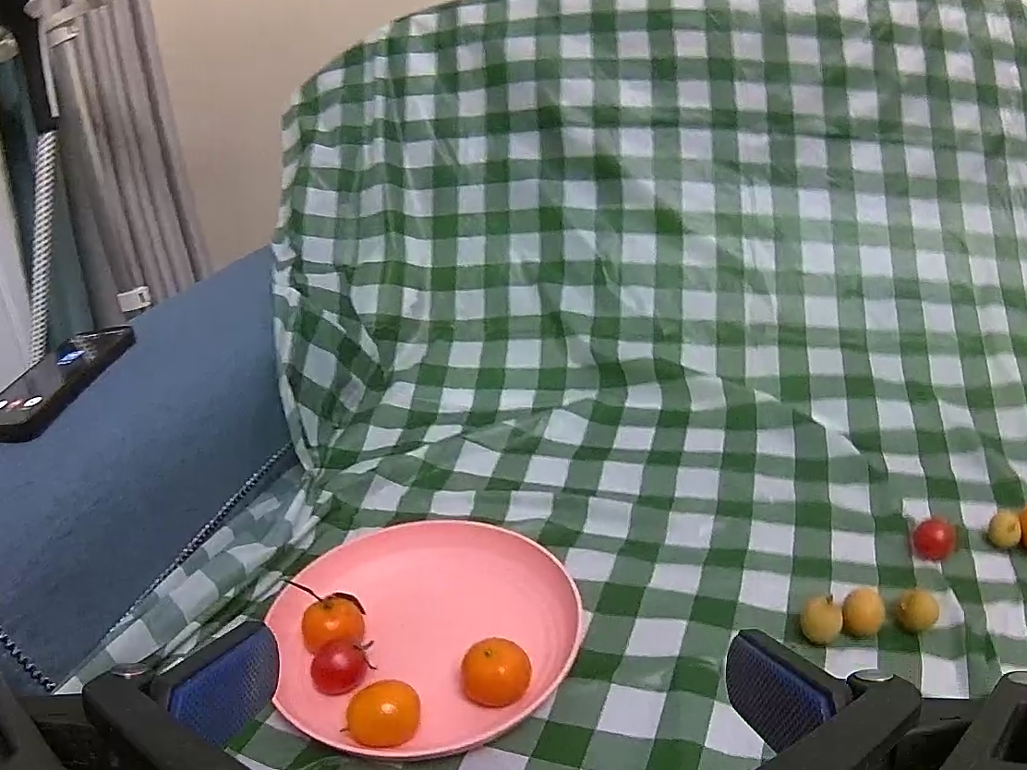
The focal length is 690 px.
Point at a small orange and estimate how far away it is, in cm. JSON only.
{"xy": [492, 668], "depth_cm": 36.1}
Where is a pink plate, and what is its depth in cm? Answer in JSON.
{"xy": [436, 585], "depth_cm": 45.7}
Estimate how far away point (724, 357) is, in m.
0.622
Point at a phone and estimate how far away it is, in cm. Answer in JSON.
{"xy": [30, 403], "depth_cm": 39.9}
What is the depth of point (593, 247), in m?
0.674
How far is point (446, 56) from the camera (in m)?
0.685
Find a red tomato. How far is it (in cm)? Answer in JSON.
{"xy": [338, 665], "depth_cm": 38.0}
